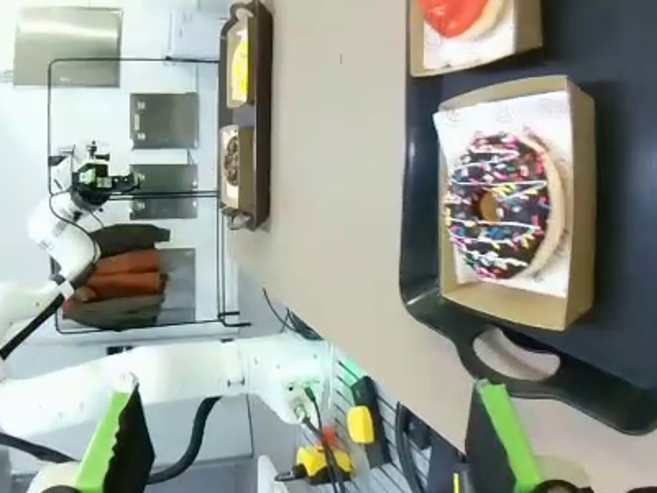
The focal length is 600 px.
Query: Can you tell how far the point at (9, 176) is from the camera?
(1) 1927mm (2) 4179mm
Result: 2
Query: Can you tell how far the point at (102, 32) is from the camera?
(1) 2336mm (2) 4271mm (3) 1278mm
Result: 2
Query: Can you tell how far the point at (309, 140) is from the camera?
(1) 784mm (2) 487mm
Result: 1
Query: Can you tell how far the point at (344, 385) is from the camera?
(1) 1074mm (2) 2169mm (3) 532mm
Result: 1
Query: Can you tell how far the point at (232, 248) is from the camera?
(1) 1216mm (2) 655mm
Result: 1
